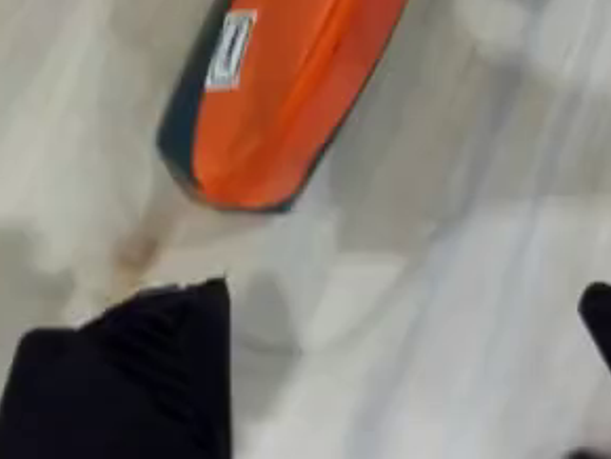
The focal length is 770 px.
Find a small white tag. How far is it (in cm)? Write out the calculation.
Position in the image: (234, 49)
Endpoints: (218, 92), (241, 9)
Size in pixels = sqrt((241 - 218)^2 + (92 - 9)^2) = 86 px
True size ≈ 4.0 cm
Distance = focal length * true size / size in pixels = 770 * 4.0 / 86 = 35.8 cm
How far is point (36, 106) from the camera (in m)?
0.358
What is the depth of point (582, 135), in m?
0.489
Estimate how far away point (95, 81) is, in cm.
37.0
